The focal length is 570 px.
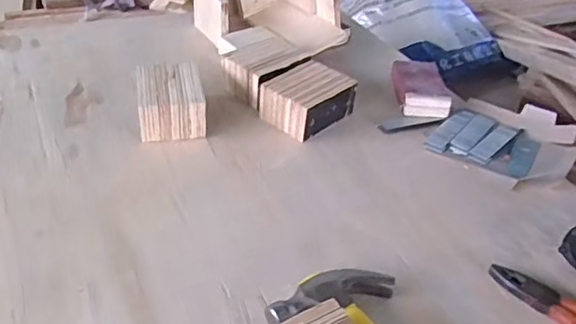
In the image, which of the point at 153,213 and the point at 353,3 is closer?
the point at 153,213

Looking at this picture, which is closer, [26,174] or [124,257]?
[124,257]

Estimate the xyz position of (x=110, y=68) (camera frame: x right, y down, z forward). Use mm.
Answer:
(-305, -161, 982)

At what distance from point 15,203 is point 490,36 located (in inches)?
54.40

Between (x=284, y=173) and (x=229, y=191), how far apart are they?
8.0 cm

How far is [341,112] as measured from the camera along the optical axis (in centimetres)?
87.5

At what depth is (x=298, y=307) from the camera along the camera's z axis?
0.564m

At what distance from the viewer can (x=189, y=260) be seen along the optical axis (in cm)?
64.2

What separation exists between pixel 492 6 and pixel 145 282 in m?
1.701

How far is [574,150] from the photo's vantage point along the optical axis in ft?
2.731

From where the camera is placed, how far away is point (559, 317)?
60.1 cm

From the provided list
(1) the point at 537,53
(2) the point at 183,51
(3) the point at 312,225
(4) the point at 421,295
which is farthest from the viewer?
(1) the point at 537,53

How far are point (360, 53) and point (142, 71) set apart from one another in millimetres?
420

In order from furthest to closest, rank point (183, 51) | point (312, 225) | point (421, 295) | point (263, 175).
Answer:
point (183, 51), point (263, 175), point (312, 225), point (421, 295)

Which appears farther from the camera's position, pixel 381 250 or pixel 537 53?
pixel 537 53

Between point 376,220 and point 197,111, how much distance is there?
0.294 metres

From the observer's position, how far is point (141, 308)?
1.924ft

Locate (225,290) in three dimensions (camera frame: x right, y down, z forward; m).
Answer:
(-0.067, 0.137, 0.610)

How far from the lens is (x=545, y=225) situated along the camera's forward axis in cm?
73.3

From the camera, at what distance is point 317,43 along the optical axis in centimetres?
103.2

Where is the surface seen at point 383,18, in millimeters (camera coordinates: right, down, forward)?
(257, -387, 1539)

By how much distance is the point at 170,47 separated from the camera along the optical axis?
106.3 cm

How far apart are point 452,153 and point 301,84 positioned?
0.243 m
